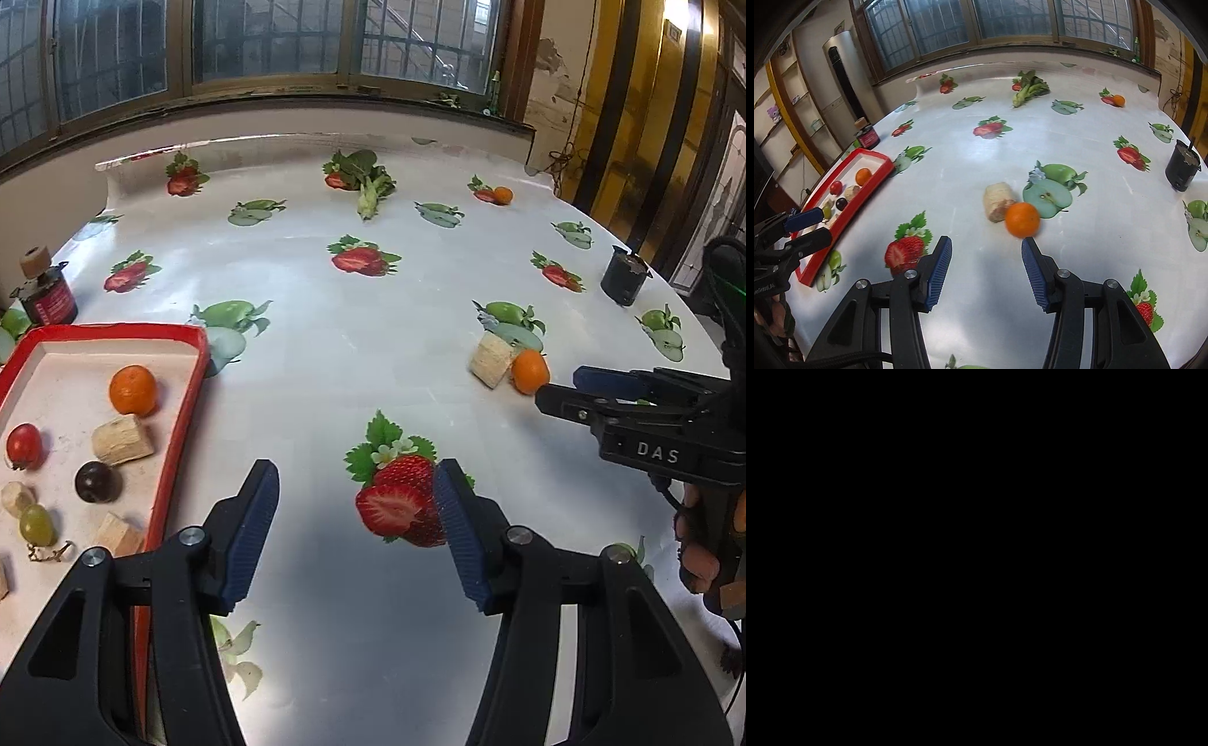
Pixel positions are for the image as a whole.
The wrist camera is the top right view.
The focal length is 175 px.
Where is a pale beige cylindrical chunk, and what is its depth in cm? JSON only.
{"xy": [998, 202], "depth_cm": 16.9}
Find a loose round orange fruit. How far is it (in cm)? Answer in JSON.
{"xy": [1022, 223], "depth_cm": 15.3}
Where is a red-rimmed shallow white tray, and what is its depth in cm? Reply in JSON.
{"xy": [847, 210], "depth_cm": 21.8}
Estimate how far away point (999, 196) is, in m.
0.173
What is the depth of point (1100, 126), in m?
0.273
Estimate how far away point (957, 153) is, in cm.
28.3
